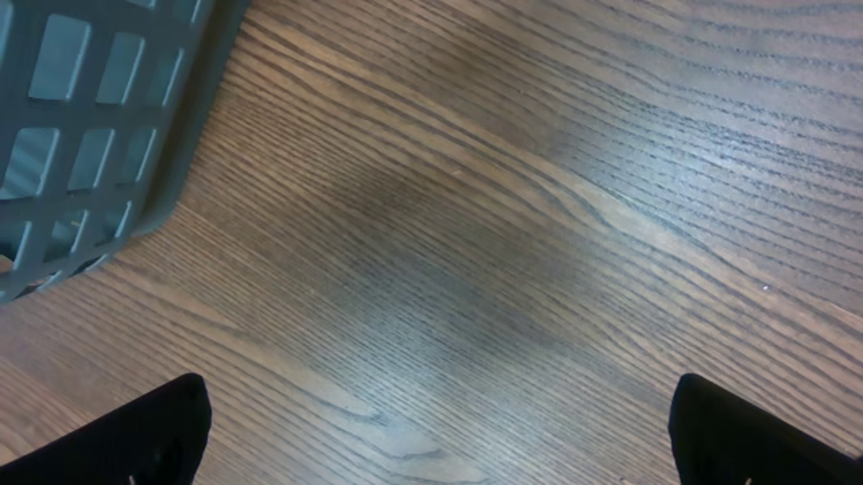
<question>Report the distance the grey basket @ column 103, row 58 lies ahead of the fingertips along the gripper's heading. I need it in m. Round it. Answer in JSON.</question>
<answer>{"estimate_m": 0.08}</answer>
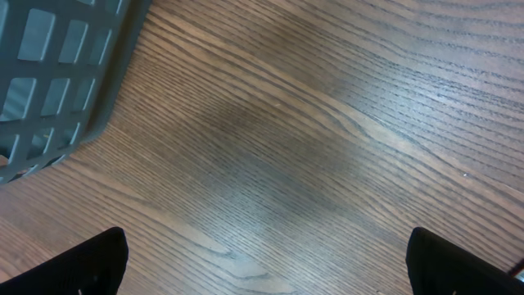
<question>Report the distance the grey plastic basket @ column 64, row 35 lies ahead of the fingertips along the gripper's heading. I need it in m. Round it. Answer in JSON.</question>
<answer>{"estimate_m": 0.09}</answer>
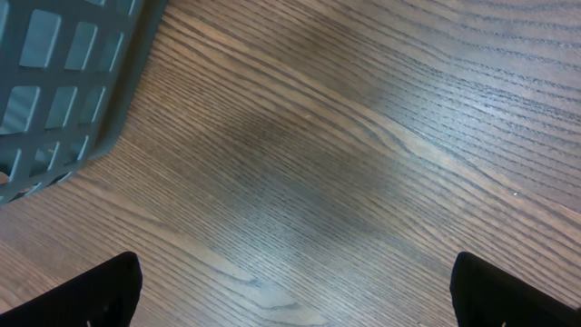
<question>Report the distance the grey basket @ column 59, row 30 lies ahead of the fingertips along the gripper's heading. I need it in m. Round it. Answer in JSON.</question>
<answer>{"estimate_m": 0.09}</answer>
